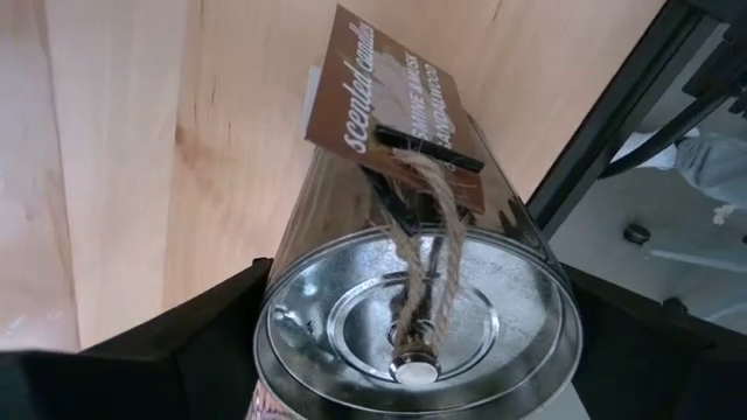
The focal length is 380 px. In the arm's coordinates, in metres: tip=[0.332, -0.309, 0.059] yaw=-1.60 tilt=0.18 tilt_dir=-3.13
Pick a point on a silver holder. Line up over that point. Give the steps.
Silver holder: at (419, 333)
Spot straight below the gripper: (411, 279)
Gap right in the picture ≈ -0.001 m
Gap up in the picture ≈ 0.008 m (measured parallel to the ground, though from here the point appears below the landing spot)
Picture right, in the arm's axes = (cos(yaw), sin(yaw)) = (cos(-1.60), sin(-1.60)) = (-0.029, -1.000)
Picture up, in the arm's axes = (-sin(yaw), cos(yaw)) = (1.000, -0.029)
Move = gap right × picture right + gap up × picture up = -0.001 × (-0.029, -1.000) + 0.008 × (1.000, -0.029) = (0.008, 0.001) m
Target = tip + move = (0.332, -0.309) + (0.008, 0.001) = (0.340, -0.308) m
Distance to move = √(0.008² + 0.001²) = 0.008 m
Lined up before moving (within 0.02 m)? 0.008 < 0.02, so yes
